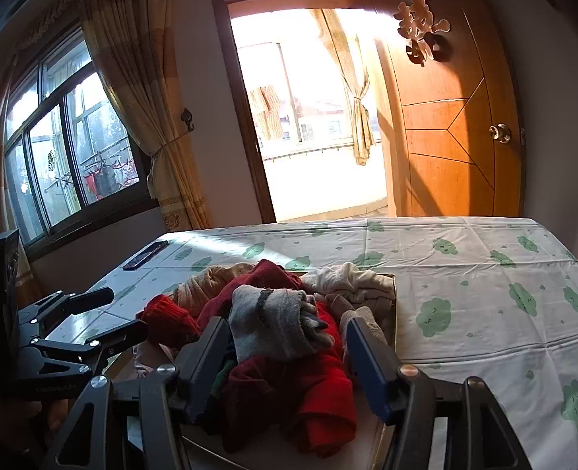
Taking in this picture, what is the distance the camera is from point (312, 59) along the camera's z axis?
2308mm

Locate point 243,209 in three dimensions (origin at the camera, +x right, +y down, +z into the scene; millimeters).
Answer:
(-234, -132, 1259)

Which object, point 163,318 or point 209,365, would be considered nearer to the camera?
point 209,365

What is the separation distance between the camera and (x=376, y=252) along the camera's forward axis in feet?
1.37

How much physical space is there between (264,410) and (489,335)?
9.88 inches

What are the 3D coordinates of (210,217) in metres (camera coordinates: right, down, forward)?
(-0.407, -0.096, 1.237)

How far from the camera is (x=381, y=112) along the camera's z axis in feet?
4.21

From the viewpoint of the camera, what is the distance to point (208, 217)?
4.009 feet

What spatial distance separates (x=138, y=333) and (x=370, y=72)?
5.317 ft

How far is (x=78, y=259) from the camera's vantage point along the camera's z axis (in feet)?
3.88

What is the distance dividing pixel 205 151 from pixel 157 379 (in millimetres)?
1219

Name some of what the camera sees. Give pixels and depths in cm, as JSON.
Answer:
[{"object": "shallow drawer", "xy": [392, 303], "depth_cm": 24.6}, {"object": "dark phone", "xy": [146, 255], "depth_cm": 64.9}, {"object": "grey garment", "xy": [271, 326], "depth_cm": 17.6}]

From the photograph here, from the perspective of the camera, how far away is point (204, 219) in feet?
3.89

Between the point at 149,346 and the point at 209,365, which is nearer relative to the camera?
the point at 209,365

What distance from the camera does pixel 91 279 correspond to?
48.43 inches

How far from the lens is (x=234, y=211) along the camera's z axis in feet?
4.12

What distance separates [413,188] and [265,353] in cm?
122.3

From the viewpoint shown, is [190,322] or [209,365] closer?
[209,365]
